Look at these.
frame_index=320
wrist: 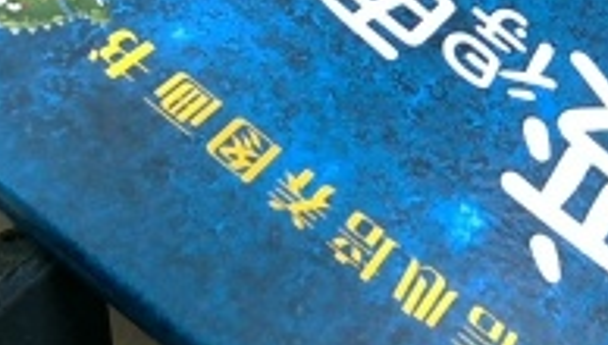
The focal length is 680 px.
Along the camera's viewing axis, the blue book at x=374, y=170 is 8.5 cm out.
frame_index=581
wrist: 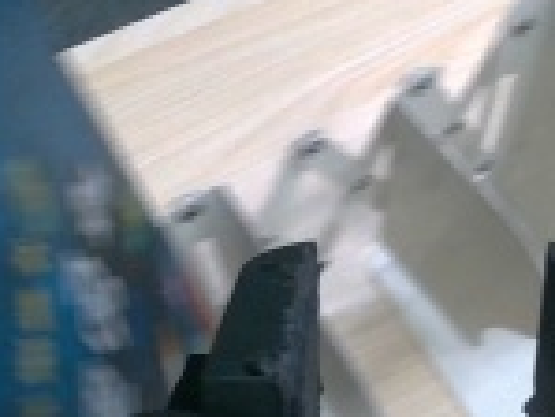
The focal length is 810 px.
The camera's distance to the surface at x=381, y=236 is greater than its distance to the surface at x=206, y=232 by 11.5 cm.
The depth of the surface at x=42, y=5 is 141.9 cm.
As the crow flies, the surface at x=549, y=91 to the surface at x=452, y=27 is 17.7 cm.
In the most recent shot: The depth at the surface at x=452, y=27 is 51.0 cm.
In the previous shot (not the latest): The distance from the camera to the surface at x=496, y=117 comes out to 9.4 cm.
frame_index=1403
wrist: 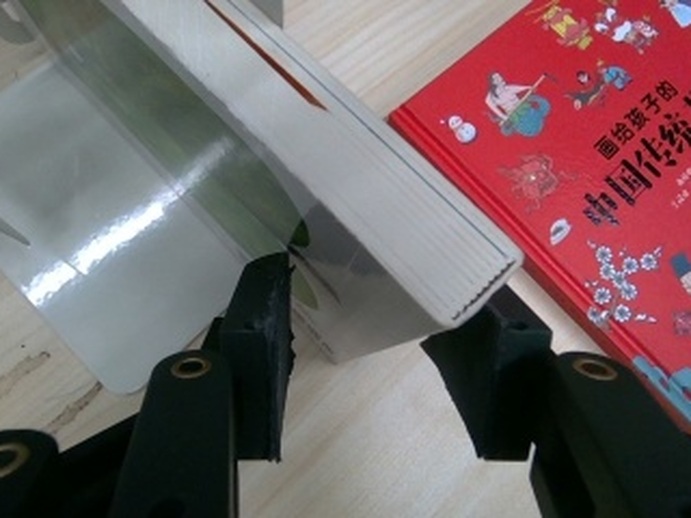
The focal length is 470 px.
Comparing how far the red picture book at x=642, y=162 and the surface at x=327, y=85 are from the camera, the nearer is the surface at x=327, y=85.
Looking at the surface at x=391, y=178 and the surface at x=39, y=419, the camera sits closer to the surface at x=391, y=178.
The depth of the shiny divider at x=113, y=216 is 18.8 cm.
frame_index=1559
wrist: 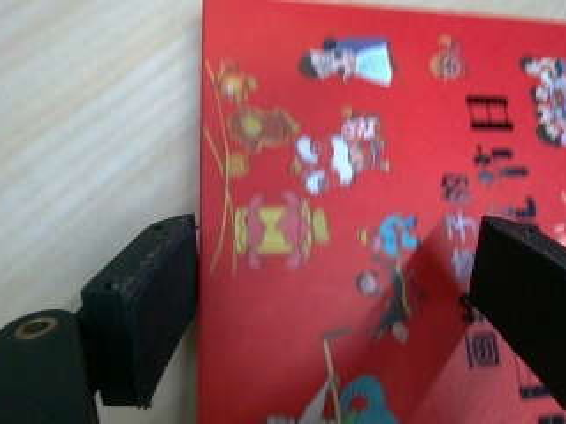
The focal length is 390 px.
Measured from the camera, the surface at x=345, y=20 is 11.7 cm away.
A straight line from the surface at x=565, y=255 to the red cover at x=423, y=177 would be 4.0 cm long.
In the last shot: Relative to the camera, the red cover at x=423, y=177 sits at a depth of 10.1 cm.
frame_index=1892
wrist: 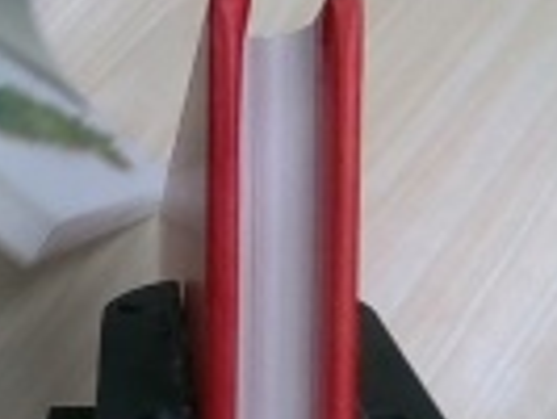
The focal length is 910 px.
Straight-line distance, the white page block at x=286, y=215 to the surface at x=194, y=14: 34.1 cm.
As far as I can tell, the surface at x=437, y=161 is 40.8 cm from the camera.
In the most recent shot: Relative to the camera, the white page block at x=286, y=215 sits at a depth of 8.2 cm.
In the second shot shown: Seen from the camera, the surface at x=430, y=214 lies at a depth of 33.8 cm.
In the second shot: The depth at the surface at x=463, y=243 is 32.4 cm.
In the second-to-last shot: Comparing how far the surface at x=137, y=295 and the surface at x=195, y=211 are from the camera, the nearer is the surface at x=137, y=295.
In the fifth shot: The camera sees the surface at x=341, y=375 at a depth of 7.9 cm.
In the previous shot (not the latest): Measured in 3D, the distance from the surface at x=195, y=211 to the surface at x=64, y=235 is 3.7 cm.
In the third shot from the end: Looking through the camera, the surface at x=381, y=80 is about 22.0 cm away.
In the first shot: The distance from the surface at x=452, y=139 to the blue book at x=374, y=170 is 1.3 cm.
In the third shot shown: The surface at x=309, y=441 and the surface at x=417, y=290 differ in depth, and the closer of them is the surface at x=417, y=290.
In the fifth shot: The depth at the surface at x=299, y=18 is 41.9 cm.
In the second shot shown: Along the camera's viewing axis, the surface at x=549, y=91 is 34.5 cm out.
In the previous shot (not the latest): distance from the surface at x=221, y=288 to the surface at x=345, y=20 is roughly 8.8 cm
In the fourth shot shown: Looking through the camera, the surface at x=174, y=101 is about 12.4 cm away.
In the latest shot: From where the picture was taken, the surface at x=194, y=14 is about 41.0 cm away.
